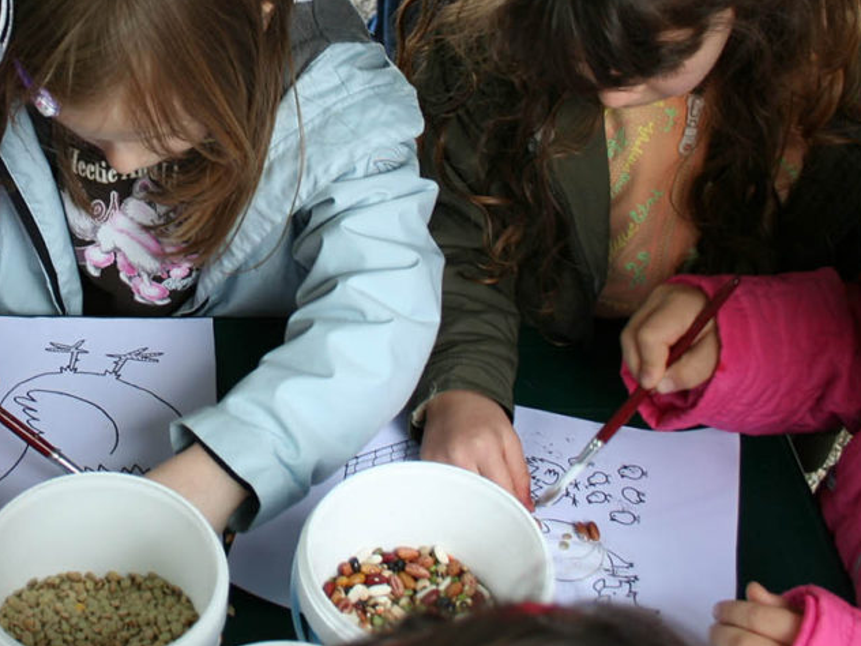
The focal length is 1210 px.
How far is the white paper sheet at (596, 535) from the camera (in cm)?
80.3
